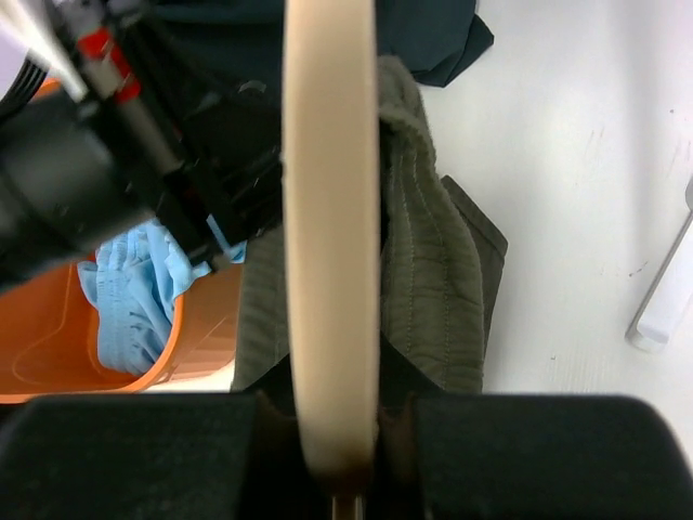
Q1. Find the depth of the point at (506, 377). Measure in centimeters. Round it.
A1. 46 cm, roughly.

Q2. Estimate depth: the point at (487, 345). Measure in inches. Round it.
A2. I'd say 19 in.

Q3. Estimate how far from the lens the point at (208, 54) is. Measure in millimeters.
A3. Estimated at 267 mm.

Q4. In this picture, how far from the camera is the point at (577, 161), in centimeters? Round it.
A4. That's 49 cm.

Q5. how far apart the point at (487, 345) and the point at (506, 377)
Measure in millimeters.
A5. Looks like 39 mm.

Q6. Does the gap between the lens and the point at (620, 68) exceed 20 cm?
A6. yes

